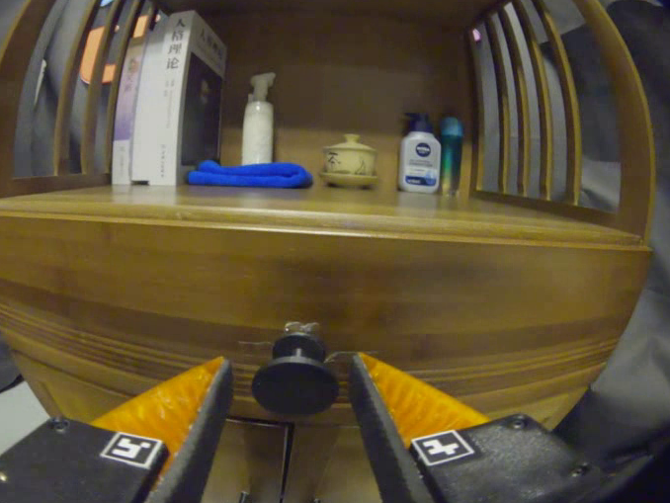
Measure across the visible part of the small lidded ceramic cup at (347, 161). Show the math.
True size: about 6.8 cm
Edge pixels: (324, 161), (376, 161)
Size in pixels = 376 - 324 = 52 px
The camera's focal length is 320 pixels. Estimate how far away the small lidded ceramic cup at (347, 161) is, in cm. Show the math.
Distance from the camera = focal length * true size / size in pixels = 320 * 6.8 / 52 = 41.8 cm
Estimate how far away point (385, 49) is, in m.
0.42
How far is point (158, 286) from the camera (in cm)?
15.9
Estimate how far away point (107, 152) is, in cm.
34.2
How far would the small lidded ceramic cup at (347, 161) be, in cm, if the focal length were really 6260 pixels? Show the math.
Distance from the camera = focal length * true size / size in pixels = 6260 * 6.8 / 52 = 818.6 cm
